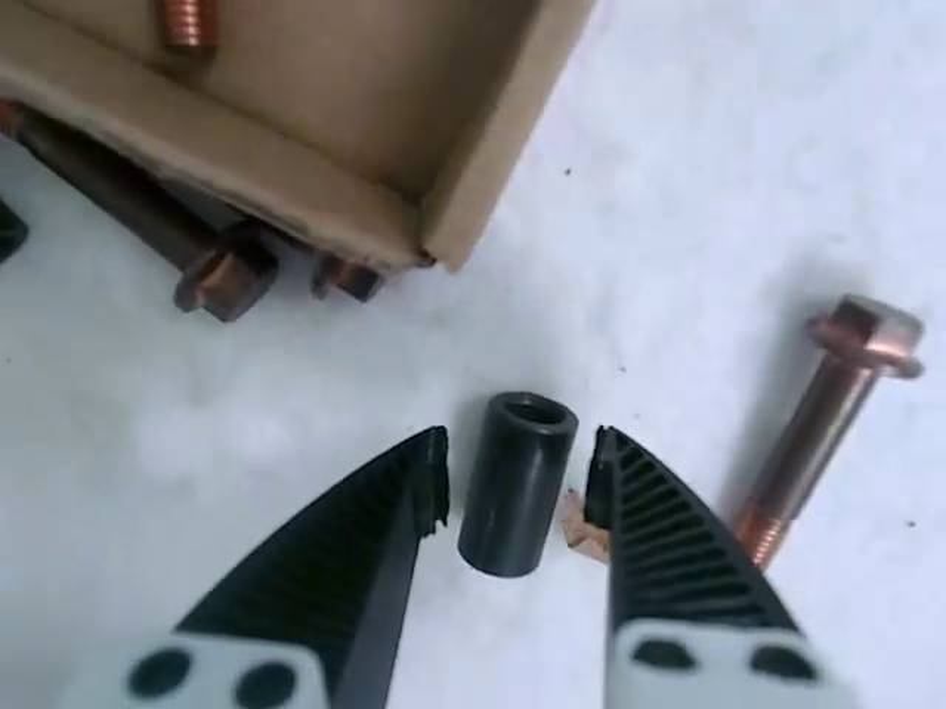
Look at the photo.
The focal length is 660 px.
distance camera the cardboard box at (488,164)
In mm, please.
96 millimetres
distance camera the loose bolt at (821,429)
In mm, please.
140 millimetres
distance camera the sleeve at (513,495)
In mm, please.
137 millimetres
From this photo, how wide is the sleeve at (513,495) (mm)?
19 millimetres
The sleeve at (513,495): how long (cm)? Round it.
4 centimetres
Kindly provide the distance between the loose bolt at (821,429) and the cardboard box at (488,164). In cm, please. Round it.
9 centimetres
